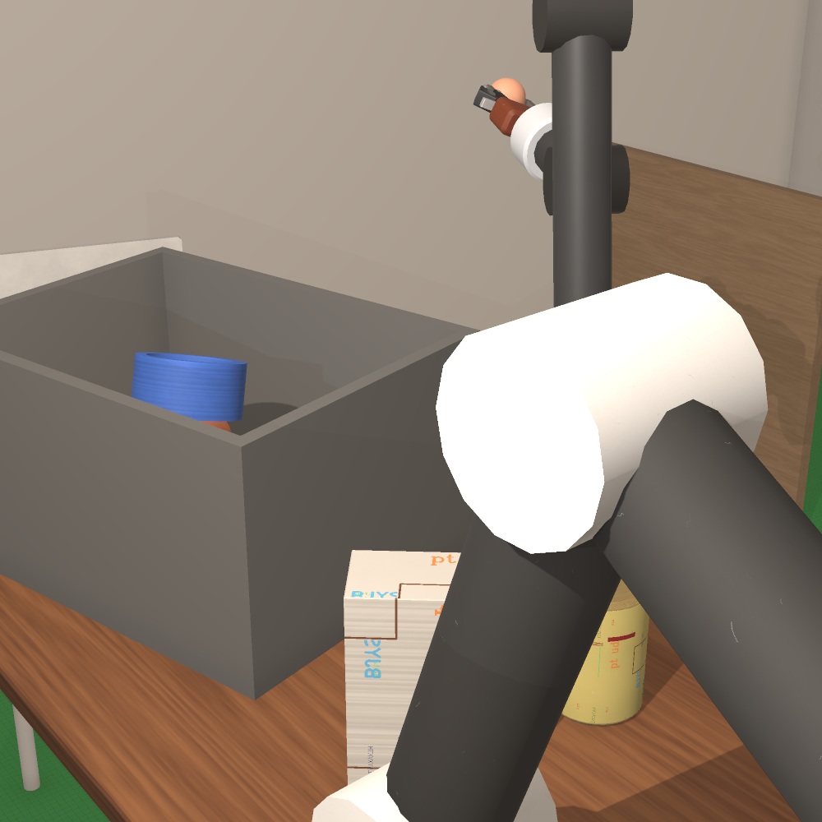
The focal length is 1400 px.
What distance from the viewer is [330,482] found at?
1.105 meters

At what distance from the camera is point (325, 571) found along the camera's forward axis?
1130 mm

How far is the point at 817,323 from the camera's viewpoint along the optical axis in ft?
9.817

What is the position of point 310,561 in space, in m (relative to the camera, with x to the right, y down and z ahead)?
(-0.080, 0.119, 1.110)

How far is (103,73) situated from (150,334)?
7.819ft

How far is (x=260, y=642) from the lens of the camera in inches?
42.70

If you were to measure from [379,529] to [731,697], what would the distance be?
0.685m

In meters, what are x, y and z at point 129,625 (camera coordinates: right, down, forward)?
(-0.236, 0.179, 1.171)

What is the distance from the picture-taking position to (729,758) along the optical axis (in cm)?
103.2

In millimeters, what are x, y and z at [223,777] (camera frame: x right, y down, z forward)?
(-135, 265, 1012)

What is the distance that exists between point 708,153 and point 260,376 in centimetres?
323.7

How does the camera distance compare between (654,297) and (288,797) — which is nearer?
(654,297)

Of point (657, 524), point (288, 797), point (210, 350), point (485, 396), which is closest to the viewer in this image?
point (657, 524)

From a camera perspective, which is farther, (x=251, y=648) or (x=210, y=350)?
(x=210, y=350)

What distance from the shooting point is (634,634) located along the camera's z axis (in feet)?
3.405

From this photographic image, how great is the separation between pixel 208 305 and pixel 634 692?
605 millimetres

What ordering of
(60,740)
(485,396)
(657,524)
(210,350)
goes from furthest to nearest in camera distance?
(210,350), (60,740), (485,396), (657,524)

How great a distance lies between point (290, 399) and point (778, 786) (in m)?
0.929

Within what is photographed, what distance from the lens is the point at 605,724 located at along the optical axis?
1.062 meters

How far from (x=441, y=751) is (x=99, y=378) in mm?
818

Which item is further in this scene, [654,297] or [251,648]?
[251,648]

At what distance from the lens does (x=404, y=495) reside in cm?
119.4

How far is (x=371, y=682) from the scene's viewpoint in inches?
36.85
